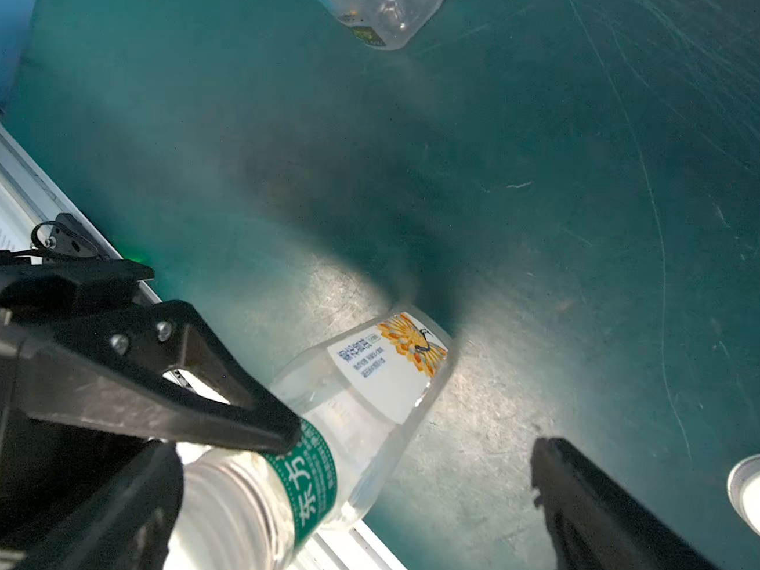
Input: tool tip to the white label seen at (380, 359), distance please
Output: about 9.4 centimeters
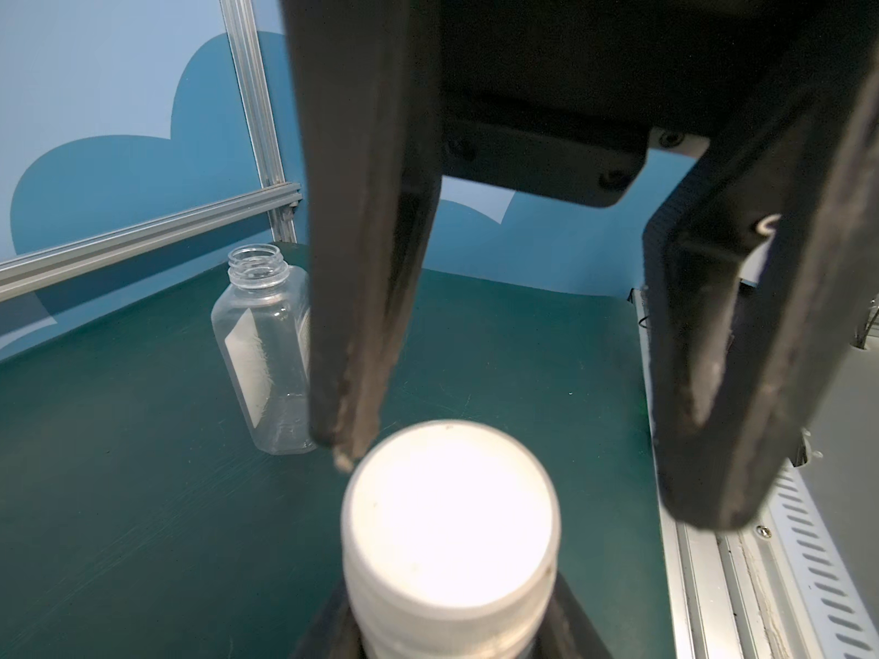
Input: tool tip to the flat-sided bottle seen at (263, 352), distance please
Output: about 22.3 centimeters
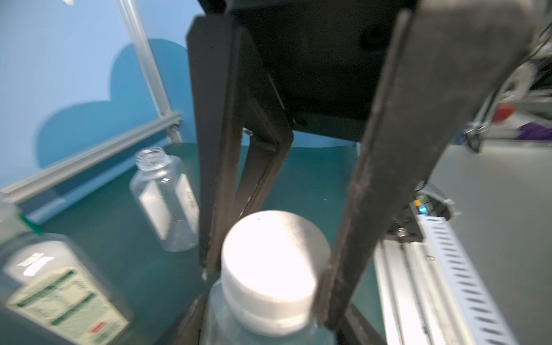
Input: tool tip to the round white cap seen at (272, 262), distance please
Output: about 4.0 centimeters
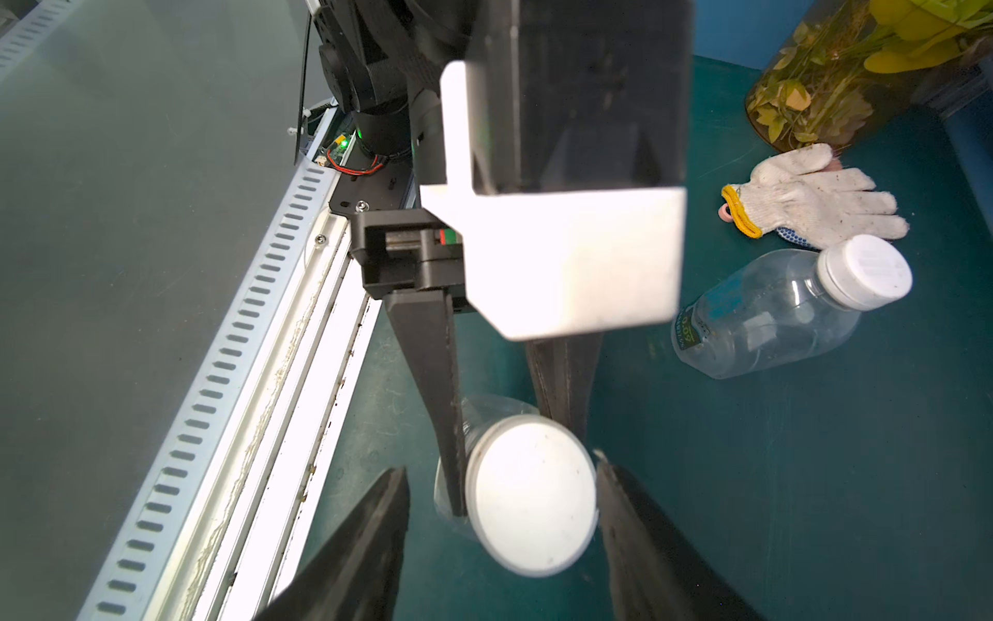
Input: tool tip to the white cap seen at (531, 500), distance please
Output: about 1.5 centimeters
